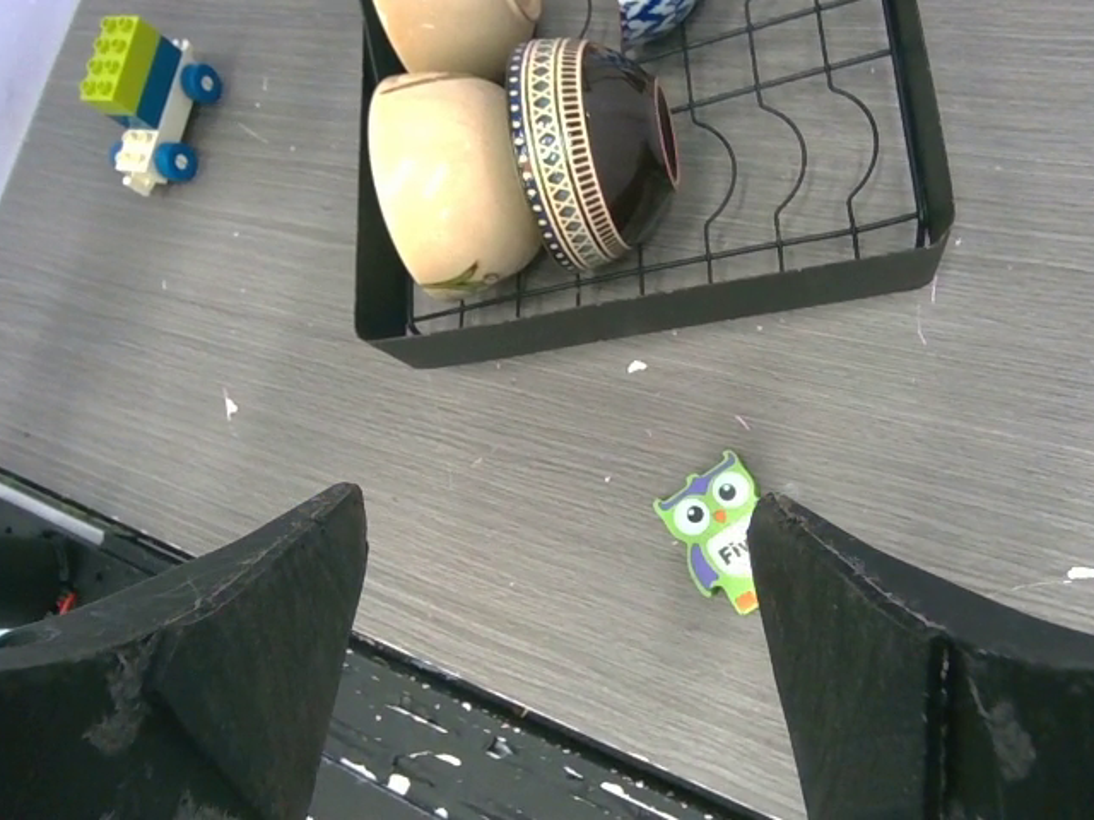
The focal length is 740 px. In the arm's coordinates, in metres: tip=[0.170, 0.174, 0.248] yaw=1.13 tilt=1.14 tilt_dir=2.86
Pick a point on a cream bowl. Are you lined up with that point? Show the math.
Cream bowl: at (445, 180)
Going straight down, the gripper lands at: (722, 561)
Gap right in the image: about -0.101 m
Gap up in the image: about 0.167 m
Image right, in the arm's axes = (cos(yaw), sin(yaw)) = (cos(1.13), sin(1.13)) = (0.427, 0.904)
Image up, in the arm's axes = (-sin(yaw), cos(yaw)) = (-0.904, 0.427)
Move = gap right * image right + gap up * image up = -0.101 * (0.427, 0.904) + 0.167 * (-0.904, 0.427) = (-0.194, -0.020) m
New position = tip + move = (0.170, 0.174) + (-0.194, -0.020) = (-0.024, 0.154) m
Distance to move = sqrt((-0.194)^2 + (-0.020)^2) = 0.195 m
Lined up (within 0.02 m)? 0.195 >= 0.02, so no
